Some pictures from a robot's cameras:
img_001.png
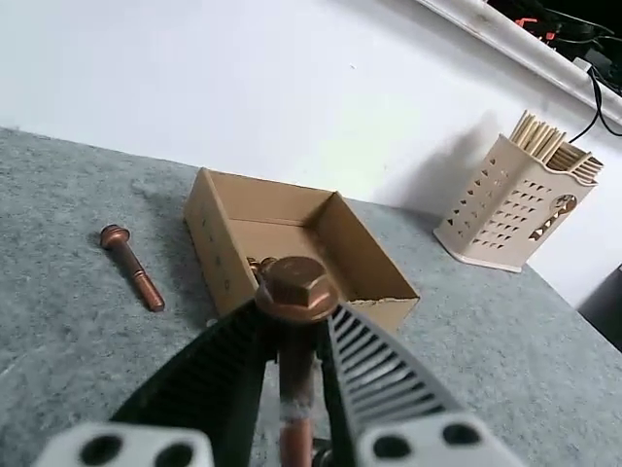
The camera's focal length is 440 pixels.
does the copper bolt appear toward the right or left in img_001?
left

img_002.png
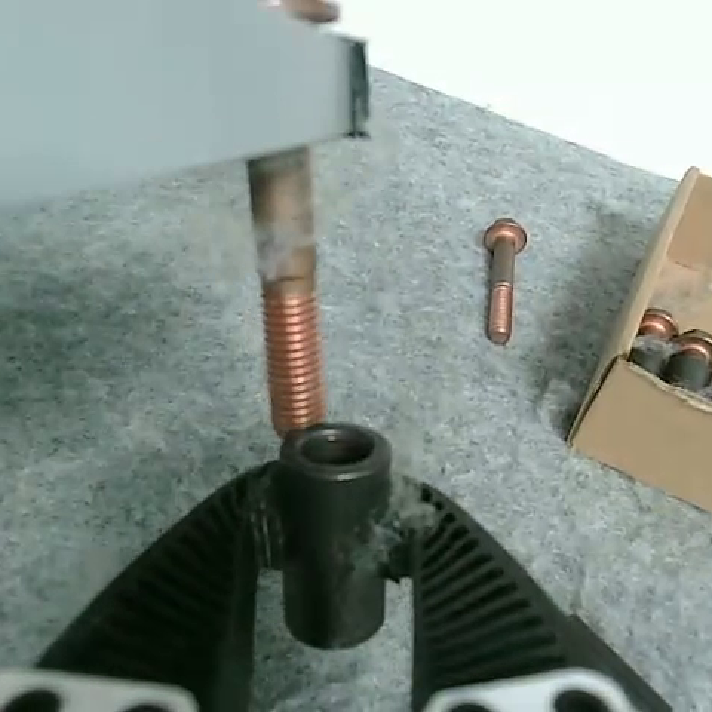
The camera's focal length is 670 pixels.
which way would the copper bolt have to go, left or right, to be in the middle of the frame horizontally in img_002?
left

